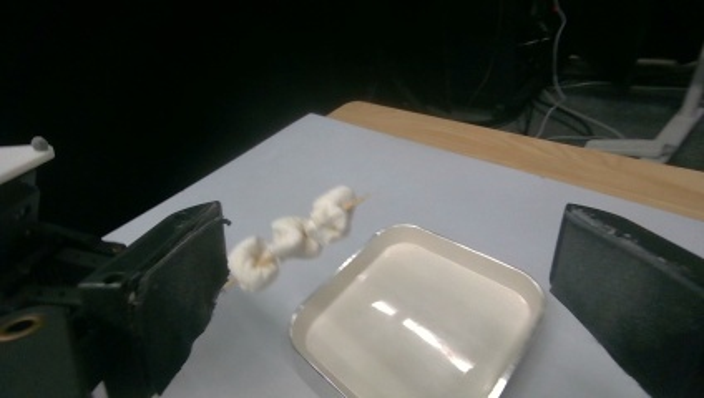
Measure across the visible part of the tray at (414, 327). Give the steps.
Real size ≈ 15.3 cm
Opposite edges: (323, 285), (513, 367)
Apparent size = sqrt((513 - 323)^2 + (367 - 285)^2) = 207 px
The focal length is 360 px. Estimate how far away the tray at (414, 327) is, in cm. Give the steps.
Depth = focal length * real size / apparent size = 360 * 15.3 / 207 = 26.6 cm
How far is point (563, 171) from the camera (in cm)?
39.6
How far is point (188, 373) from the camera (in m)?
0.288
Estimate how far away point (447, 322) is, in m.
0.269
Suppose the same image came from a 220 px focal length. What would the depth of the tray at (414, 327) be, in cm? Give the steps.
Depth = focal length * real size / apparent size = 220 * 15.3 / 207 = 16.3 cm
